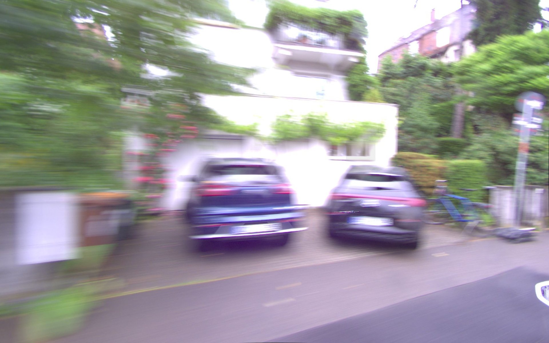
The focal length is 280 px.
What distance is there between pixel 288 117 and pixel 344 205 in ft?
15.2

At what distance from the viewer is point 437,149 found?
11.7m

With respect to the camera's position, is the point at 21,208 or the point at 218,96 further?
the point at 218,96

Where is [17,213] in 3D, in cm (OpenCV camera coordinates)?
(-235, 35, 255)

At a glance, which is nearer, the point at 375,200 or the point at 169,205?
the point at 375,200

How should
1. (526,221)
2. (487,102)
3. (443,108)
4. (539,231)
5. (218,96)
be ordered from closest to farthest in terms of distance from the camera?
(218,96), (539,231), (526,221), (487,102), (443,108)

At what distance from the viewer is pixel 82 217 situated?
140 inches

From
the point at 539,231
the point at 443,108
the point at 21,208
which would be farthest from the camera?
the point at 443,108

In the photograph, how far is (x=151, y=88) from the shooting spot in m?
3.17

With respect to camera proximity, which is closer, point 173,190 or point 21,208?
point 21,208

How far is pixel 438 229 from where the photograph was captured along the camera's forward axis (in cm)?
670

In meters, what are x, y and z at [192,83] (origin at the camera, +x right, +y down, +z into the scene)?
(-0.85, -0.87, 2.83)

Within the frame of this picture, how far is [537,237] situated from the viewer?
6.16 m

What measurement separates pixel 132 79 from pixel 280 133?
6367mm

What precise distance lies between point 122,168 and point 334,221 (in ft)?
21.1

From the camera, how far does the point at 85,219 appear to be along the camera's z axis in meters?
3.55

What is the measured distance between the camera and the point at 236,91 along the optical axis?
339cm

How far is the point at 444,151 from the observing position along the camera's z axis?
11.6m

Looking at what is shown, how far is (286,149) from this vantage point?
362 inches

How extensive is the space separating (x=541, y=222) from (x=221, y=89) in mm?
9105

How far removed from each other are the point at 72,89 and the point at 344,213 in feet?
13.4

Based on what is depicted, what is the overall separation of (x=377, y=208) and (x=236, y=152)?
5.32 meters

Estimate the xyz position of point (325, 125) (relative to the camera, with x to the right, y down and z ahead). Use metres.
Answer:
(1.51, -1.43, 8.70)
